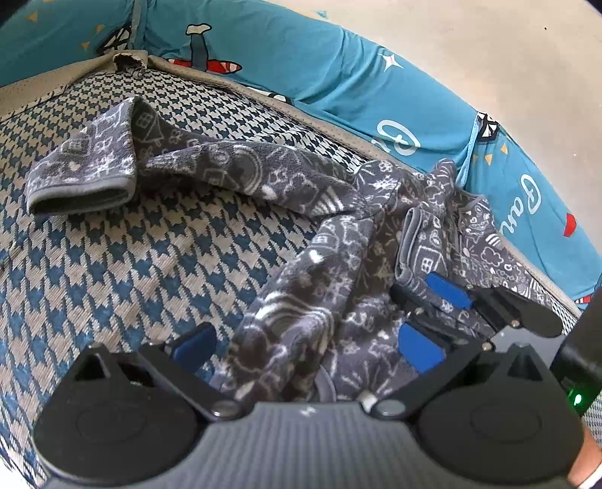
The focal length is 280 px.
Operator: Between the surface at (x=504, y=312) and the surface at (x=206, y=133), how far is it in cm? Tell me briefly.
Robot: Looks like 34.2 centimeters.
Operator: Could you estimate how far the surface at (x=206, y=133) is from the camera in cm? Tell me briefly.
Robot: About 28.1 centimeters.
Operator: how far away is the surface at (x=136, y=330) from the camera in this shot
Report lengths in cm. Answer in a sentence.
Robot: I'd say 13.5 centimeters.
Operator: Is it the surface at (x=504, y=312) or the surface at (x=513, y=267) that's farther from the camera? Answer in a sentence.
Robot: I think the surface at (x=513, y=267).
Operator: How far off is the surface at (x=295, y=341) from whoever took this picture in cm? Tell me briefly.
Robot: 15.5 centimeters from the camera.
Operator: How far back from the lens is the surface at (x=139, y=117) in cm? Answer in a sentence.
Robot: It's roughly 19.7 centimeters from the lens.
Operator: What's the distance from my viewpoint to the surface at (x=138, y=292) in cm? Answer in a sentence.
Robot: I'd estimate 14.8 centimeters.
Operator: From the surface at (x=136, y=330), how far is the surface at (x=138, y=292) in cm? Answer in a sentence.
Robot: That's roughly 2.5 centimeters.
